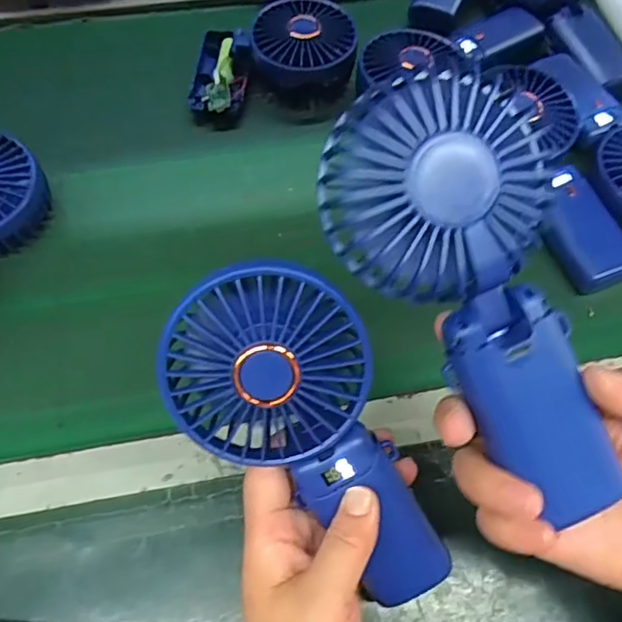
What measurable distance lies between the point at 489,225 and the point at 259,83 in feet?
1.140

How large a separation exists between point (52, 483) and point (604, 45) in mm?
536

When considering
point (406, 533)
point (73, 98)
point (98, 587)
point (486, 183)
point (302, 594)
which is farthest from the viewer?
point (73, 98)

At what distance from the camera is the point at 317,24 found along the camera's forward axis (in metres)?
0.465

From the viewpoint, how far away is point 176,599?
1.020ft

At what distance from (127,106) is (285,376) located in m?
0.364

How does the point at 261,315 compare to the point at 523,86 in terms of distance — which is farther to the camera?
the point at 523,86

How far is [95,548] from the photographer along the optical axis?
0.320 meters

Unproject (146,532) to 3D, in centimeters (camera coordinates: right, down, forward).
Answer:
(-9.2, 12.3, 32.2)

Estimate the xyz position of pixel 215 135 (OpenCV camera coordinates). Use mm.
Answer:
(-78, -143, 473)

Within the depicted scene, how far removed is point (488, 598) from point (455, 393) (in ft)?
0.506

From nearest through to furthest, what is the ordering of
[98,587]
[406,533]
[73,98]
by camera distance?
[406,533], [98,587], [73,98]

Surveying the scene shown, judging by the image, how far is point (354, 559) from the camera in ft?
0.795

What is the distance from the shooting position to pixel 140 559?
12.48 inches

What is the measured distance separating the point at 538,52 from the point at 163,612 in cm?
52.4

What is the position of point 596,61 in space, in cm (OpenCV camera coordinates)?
(23.9, -20.9, 48.4)

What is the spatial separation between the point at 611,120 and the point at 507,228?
1.020ft

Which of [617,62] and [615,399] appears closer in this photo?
[615,399]

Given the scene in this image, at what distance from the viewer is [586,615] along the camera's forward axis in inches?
12.50

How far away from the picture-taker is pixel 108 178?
1.472ft

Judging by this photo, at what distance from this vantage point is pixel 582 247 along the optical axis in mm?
402

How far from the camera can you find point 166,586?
313 mm
